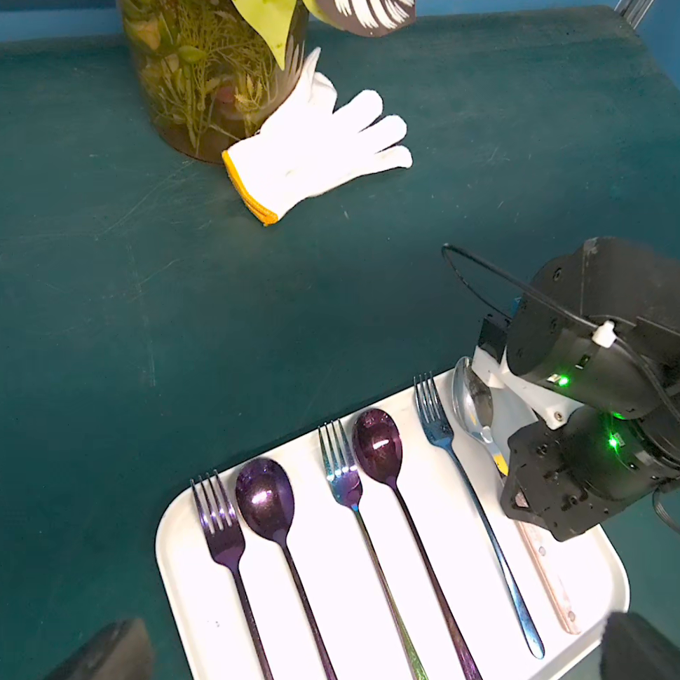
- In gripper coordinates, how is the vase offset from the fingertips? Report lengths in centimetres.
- 12.8 centimetres to the left, 10.0 centimetres up, 36.1 centimetres forward
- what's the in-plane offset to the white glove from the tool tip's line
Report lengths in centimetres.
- 5.6 centimetres to the left, 4.9 centimetres up
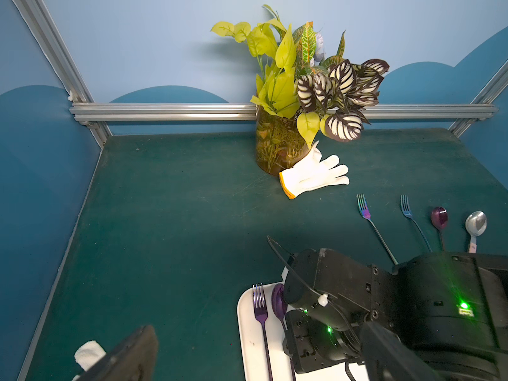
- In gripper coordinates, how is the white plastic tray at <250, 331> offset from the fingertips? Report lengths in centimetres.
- 1.3 centimetres to the left, 25.1 centimetres down, 16.9 centimetres forward
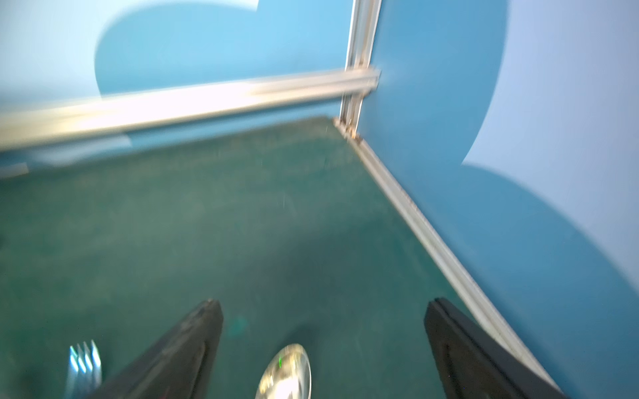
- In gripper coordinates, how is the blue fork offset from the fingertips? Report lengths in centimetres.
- 21.1 centimetres to the left, 13.1 centimetres down, 4.6 centimetres forward
